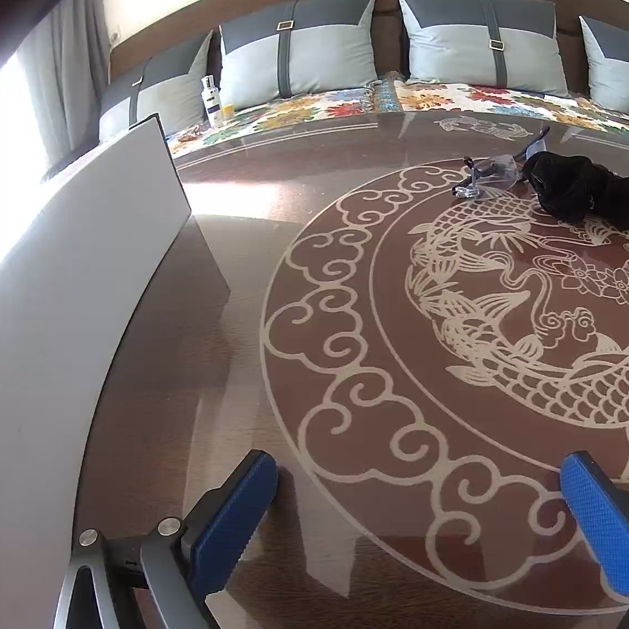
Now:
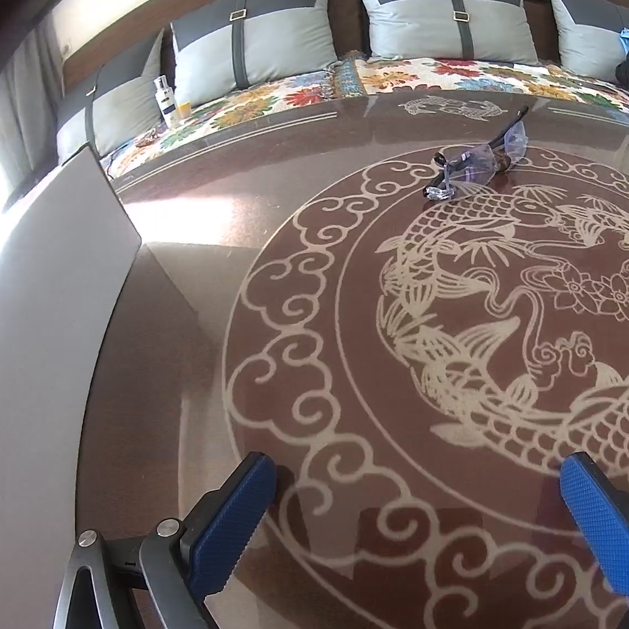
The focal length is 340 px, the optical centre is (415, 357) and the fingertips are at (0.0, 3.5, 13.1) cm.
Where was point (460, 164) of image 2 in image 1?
[486, 172]
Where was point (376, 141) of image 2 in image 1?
[412, 149]
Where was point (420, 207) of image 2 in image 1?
[449, 203]
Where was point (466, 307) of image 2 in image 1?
[484, 280]
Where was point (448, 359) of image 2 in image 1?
[466, 316]
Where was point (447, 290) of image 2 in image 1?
[468, 265]
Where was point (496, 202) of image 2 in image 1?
[516, 205]
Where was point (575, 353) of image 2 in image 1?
[578, 323]
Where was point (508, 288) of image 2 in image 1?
[521, 268]
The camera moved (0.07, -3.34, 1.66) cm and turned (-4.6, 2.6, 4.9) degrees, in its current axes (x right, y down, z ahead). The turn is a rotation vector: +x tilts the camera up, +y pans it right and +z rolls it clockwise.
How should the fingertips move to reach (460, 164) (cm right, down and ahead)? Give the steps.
In image 1: (486, 172)
Lens distortion: too large to triangulate
Depth by eye ≈ 20.5 cm
Right of the camera ≈ 3.1 cm
Down from the camera ≈ -13.3 cm
Offset = (right, down, depth) - fingertips = (3.1, -13.3, 20.5) - (0.0, 3.5, 13.1) = (3.1, -16.8, 7.4) cm
Between the fingers? no
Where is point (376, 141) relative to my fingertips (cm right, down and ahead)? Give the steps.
In image 1: (412, 149)
Lens distortion: large, but it has little effect on this depth
Corrected for the turn = (412, 149) rotated by (4.6, -2.6, -4.9) degrees = (376, 111)
Parallax in y = 111 - 141 = -30 px
Pixels from centre = 111 - 357 = -246 px
Depth = (focal length · move down - pixels from centre · move ahead) / parallax = (340 · (-3.34) - (-246) · 1.66) / (-30) = (-1135.6 - (-408.36)) / (-30) = -727.24 / (-30) = 24.2 cm
Right of the camera ≈ -3.3 cm
Down from the camera ≈ -18.2 cm
Offset = (right, down, depth) - fingertips = (-3.3, -18.2, 24.2) - (0.0, 3.5, 13.1) = (-3.3, -21.7, 11.1) cm
Between the fingers? no
